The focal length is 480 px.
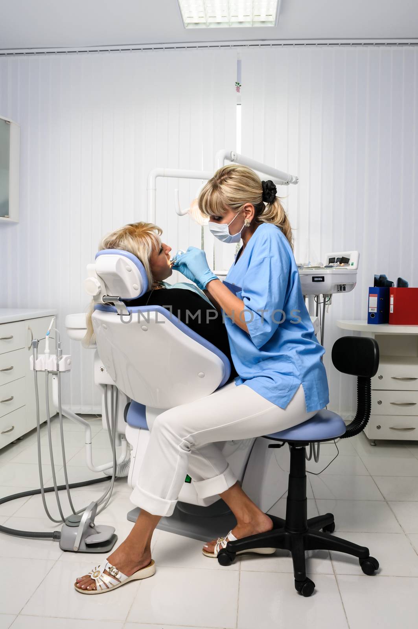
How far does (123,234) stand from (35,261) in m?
1.98

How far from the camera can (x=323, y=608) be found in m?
1.33

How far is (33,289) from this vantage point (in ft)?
10.7

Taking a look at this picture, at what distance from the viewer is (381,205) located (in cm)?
307

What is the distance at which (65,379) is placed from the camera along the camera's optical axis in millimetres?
3293

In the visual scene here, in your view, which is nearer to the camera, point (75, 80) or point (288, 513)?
point (288, 513)

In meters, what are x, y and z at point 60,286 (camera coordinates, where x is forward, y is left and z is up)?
(3.26, 1.00, 0.19)

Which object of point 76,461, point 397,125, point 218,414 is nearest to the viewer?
point 218,414

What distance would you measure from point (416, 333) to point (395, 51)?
1.80m

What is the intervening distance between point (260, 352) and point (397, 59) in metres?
2.55

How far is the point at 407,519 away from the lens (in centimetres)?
186

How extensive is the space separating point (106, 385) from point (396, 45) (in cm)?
274

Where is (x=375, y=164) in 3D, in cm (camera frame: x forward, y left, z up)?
(307, -106, 95)

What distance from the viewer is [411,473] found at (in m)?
2.34

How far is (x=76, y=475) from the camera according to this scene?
2295 millimetres

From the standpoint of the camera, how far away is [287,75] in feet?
10.1

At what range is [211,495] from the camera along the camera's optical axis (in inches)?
61.7

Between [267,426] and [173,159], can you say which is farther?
[173,159]

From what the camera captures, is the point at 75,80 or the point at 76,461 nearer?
the point at 76,461

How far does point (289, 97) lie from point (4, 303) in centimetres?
232

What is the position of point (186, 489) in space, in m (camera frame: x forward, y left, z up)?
(1.63, 0.08, -0.59)

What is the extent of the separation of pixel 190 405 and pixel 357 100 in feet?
8.24

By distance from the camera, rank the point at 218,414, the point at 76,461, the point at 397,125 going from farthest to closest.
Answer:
the point at 397,125 > the point at 76,461 > the point at 218,414
